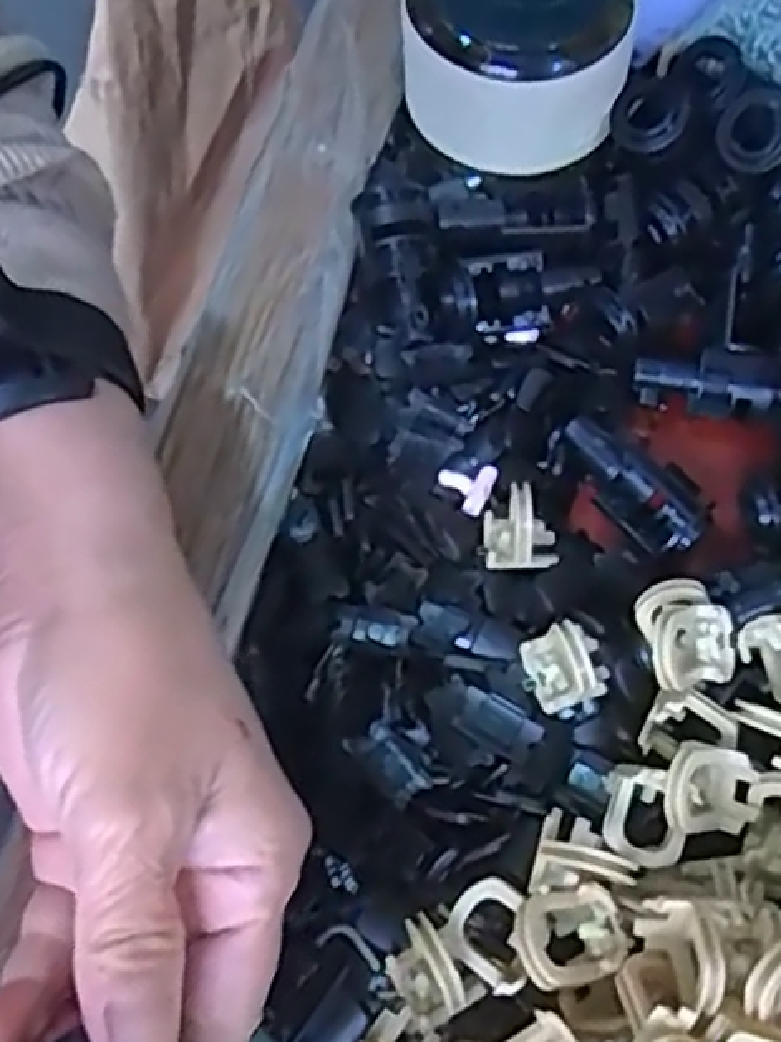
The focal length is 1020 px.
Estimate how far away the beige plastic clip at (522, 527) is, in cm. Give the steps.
Endpoints: (518, 482), (518, 570)
Physical size ≈ 2.6 cm
Size in the image = 570 − 482 = 88 px
Distance from the camera = focal length × physical size ÷ size in the image = 1020 × 2.6 ÷ 88 = 30.1 cm
